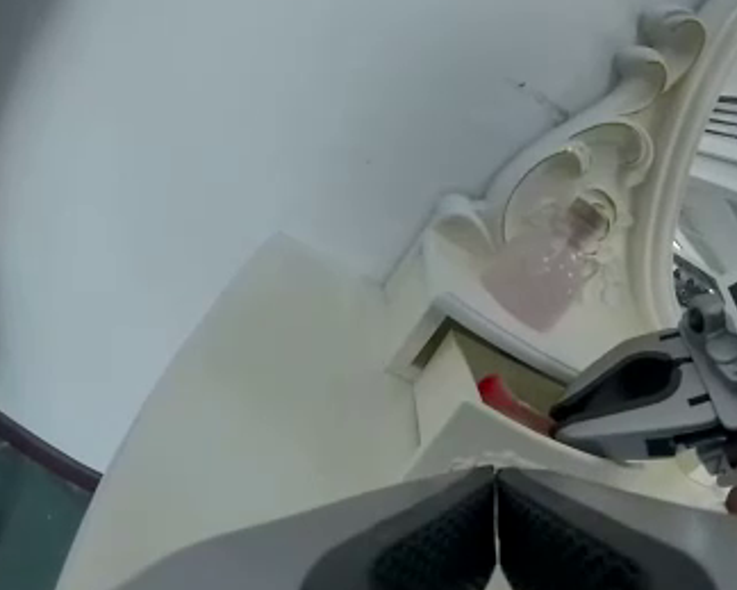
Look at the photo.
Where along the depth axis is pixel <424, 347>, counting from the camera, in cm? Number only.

25.7

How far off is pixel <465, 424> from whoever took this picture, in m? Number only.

0.160

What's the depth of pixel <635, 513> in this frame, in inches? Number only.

2.2

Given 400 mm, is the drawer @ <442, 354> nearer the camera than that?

yes

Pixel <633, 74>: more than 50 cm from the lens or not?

no

